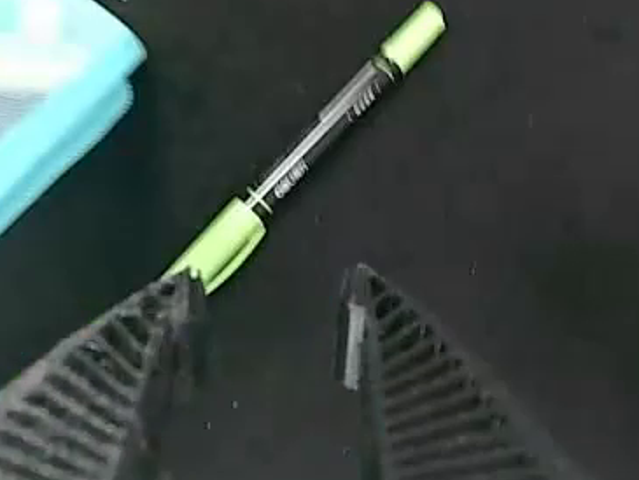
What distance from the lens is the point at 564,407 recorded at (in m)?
0.298

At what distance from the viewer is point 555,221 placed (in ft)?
0.992

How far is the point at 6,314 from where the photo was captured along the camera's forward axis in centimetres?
27.6

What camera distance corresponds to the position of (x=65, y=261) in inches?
11.01

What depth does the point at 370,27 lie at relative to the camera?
30.1 centimetres

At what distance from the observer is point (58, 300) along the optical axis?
27.8 centimetres

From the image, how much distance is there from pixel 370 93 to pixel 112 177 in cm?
10.1

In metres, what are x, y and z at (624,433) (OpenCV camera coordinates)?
(0.111, 0.070, 0.300)

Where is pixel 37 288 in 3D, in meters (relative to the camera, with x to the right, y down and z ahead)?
(-0.100, 0.017, 0.278)

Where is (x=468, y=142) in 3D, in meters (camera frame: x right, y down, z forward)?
(0.057, -0.037, 0.301)

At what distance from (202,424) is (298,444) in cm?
3.5

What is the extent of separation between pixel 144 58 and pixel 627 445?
0.747ft

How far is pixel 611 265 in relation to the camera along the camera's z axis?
0.996ft

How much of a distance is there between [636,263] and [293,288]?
13.0 cm

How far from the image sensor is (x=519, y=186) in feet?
0.990

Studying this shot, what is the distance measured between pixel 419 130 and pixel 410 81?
0.020 metres

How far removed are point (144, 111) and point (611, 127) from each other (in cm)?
17.9

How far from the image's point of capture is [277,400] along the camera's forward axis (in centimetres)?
28.6
